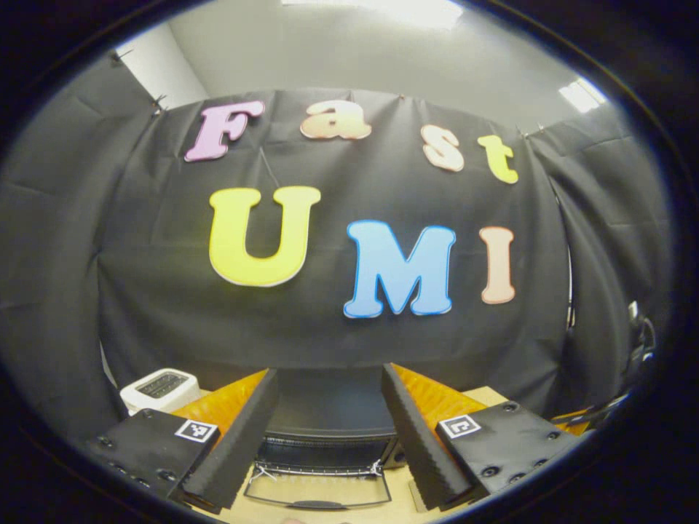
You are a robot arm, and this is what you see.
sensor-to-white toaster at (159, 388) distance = 34.4 centimetres
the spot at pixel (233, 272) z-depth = 61.4 centimetres
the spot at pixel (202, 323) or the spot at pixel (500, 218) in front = the spot at pixel (202, 323)
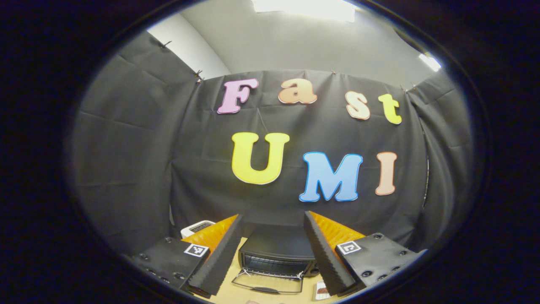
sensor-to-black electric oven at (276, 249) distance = 41.5 centimetres
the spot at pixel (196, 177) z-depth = 84.3 centimetres
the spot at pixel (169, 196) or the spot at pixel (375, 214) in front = the spot at pixel (375, 214)
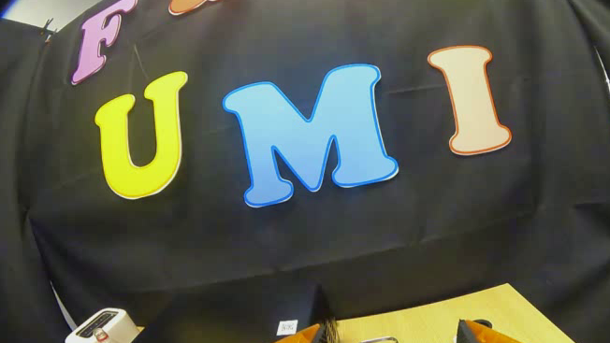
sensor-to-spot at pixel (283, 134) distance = 60.2 centimetres
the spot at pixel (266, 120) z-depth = 60.5 centimetres
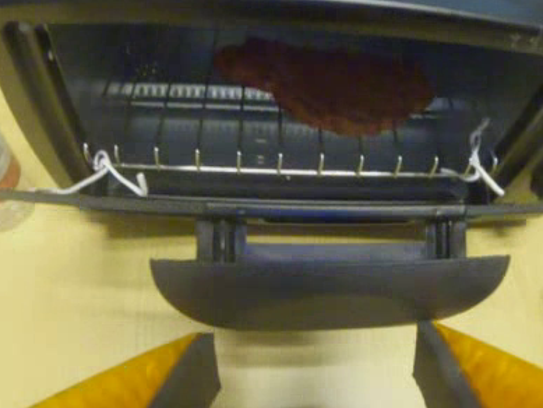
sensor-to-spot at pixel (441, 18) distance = 12.4 centimetres
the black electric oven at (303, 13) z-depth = 12.5 centimetres
